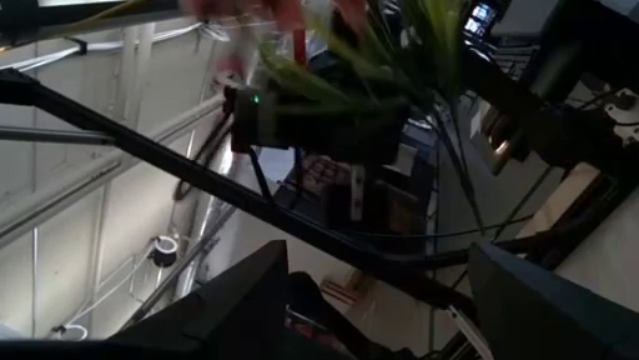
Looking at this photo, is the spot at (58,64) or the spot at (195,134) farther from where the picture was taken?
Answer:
The spot at (195,134).
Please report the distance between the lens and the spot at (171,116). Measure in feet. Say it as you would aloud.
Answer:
Thirteen feet.
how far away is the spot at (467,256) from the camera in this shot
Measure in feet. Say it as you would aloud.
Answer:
Two feet.
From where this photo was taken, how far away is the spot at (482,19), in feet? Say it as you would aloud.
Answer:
Twelve feet.
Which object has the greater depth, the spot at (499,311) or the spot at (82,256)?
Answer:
The spot at (82,256).
